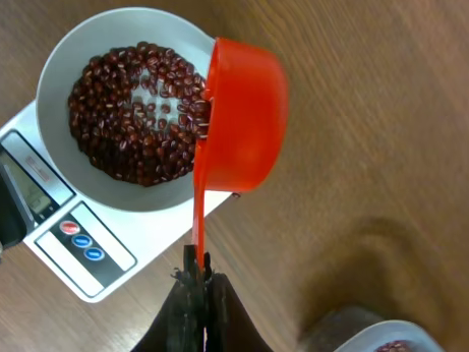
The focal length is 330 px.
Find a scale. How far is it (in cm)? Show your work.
Location: (96, 241)
Edge pixels: (8, 121), (149, 262)
Apparent size = sqrt((149 - 8)^2 + (262 - 121)^2) = 199 px
True size ≈ 15.4 cm
Distance = focal length * true size / apparent size = 330 * 15.4 / 199 = 25.5 cm
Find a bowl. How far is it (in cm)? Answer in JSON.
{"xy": [121, 26], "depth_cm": 19.6}
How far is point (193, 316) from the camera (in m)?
0.07
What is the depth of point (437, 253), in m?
0.32
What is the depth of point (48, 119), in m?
0.19
